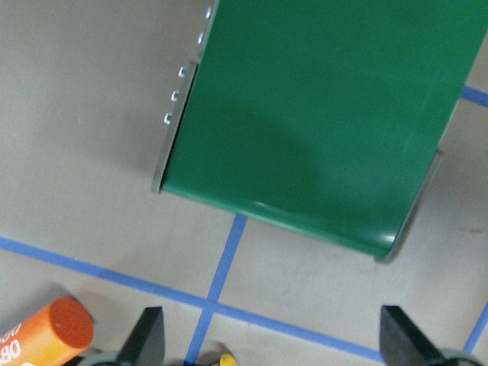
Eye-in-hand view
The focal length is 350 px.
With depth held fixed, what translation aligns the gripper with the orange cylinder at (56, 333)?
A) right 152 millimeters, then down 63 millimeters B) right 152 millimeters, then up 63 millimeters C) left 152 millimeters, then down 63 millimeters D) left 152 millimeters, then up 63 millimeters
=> C) left 152 millimeters, then down 63 millimeters
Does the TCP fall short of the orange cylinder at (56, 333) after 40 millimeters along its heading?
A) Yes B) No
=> A) Yes
